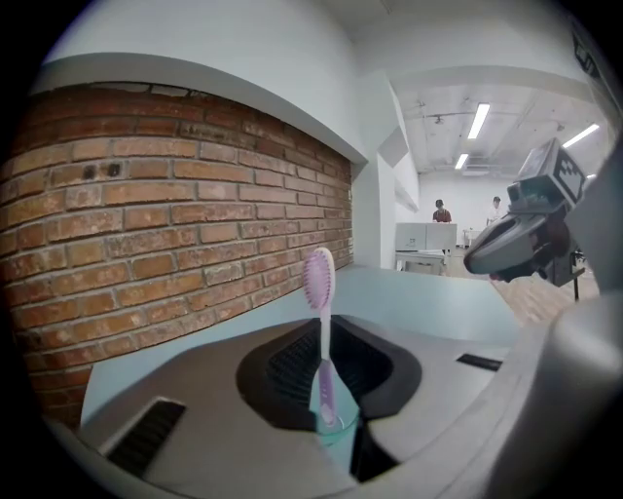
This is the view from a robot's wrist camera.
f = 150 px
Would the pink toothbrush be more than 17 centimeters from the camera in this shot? no
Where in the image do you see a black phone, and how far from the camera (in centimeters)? I'd need a view that shows the black phone, and this one doesn't.
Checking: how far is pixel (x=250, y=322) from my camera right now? 38.5 centimeters
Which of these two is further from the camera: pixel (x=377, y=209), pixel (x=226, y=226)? pixel (x=377, y=209)
